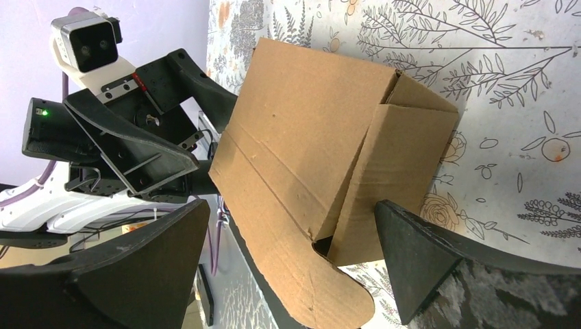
[request] gripper has to go left to reach the box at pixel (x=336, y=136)?
[reply] nope
[request] I need the approach-axis distance from the fingertips to the box.
[reply] 28 mm
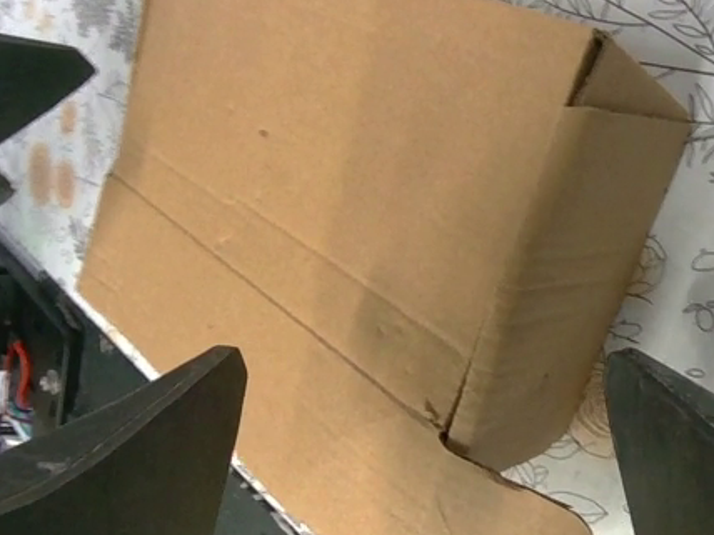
[request] I need the approach-axis distance from the fingertips to the cardboard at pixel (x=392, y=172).
[reply] 44 mm
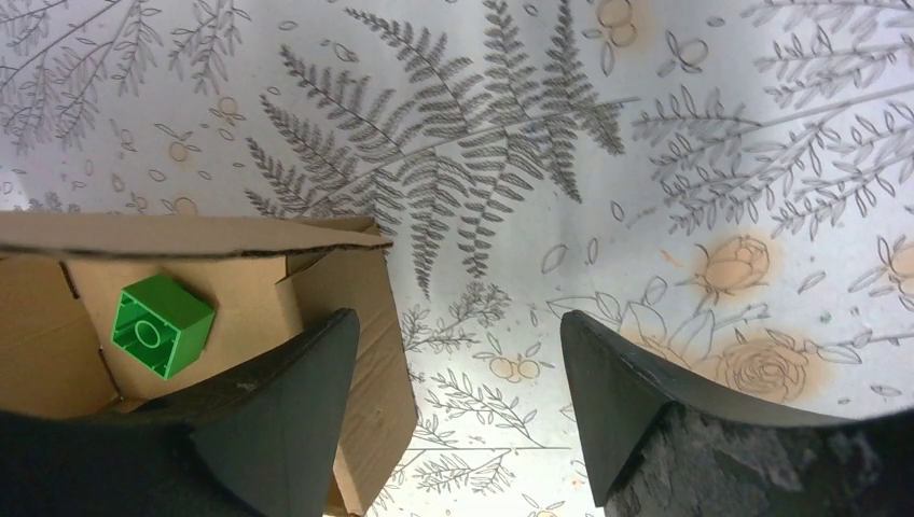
[request] I need the approach-axis distance from the fingertips to the green cube.
[reply] 23 mm
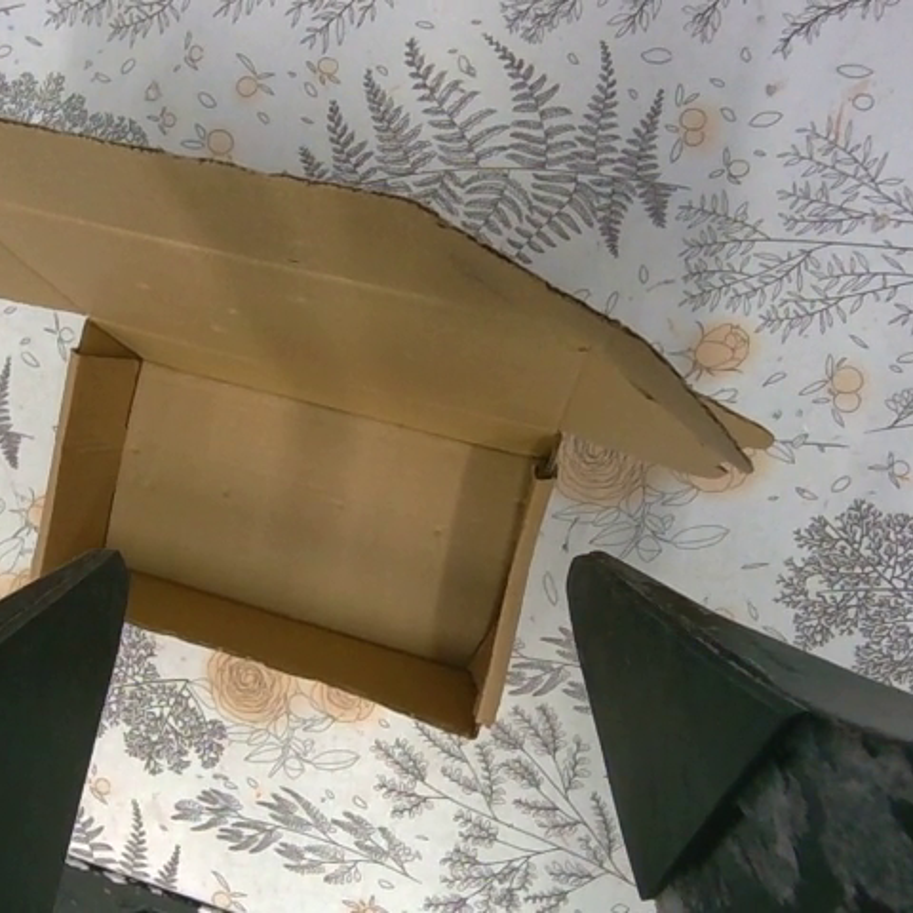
[request] I need the approach-axis distance from the fingertips to the box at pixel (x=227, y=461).
[reply] 141 mm
